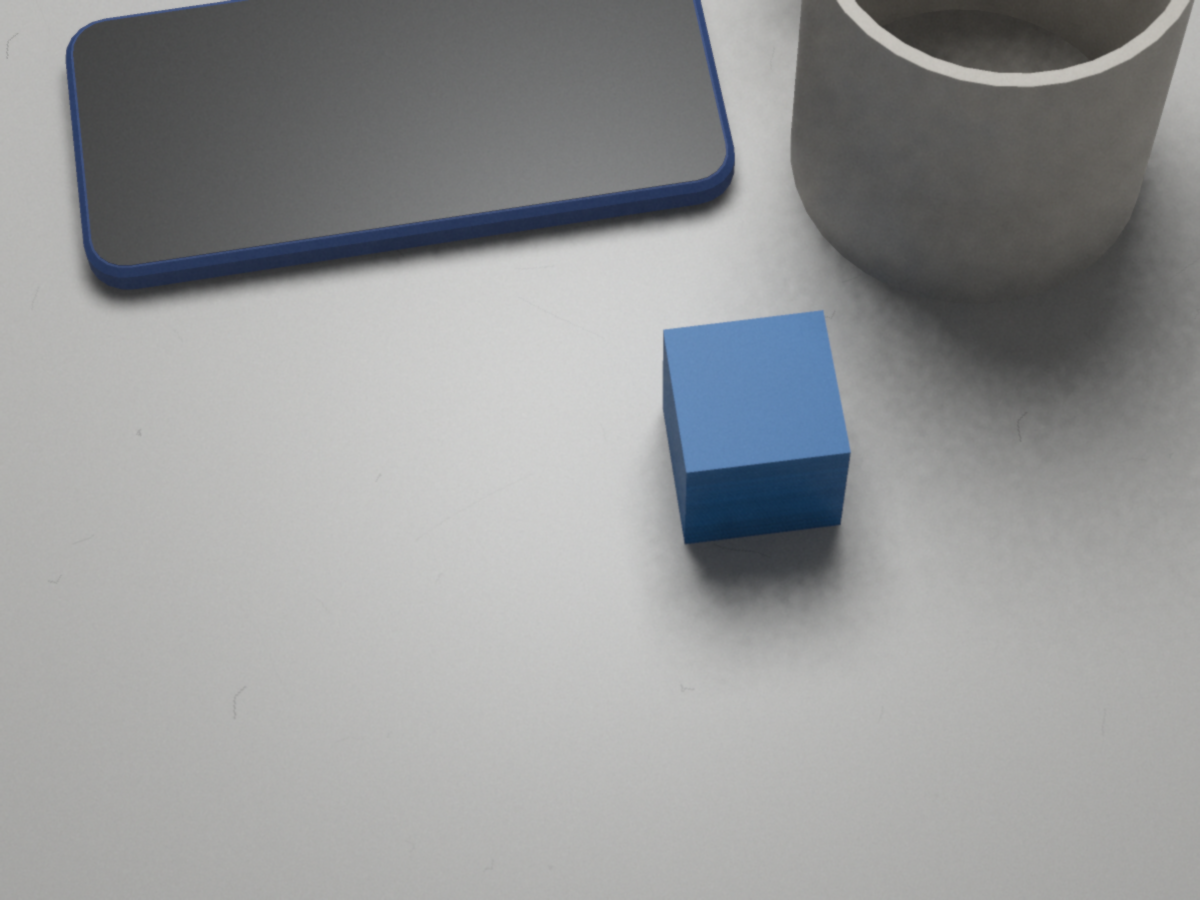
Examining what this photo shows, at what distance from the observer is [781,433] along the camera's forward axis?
550 mm

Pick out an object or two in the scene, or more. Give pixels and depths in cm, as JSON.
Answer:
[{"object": "phone", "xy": [381, 127], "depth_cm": 61.3}]

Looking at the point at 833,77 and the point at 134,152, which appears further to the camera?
the point at 134,152

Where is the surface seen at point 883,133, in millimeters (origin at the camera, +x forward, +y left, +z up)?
(557, -56, 63)

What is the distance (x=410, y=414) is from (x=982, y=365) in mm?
121

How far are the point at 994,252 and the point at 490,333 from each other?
108mm

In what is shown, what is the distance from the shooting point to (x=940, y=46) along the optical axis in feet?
2.05

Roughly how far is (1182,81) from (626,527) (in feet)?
0.54

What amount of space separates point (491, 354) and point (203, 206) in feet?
0.23

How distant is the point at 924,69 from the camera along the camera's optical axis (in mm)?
531

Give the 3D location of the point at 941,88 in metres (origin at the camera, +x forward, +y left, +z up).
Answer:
(0.534, -0.065, 0.069)

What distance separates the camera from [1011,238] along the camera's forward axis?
57.7 centimetres

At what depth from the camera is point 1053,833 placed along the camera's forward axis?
0.55 meters

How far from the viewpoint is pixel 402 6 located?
628mm

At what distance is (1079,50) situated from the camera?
2.051 ft

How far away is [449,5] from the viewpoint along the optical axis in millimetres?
628

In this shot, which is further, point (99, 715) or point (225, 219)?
point (225, 219)
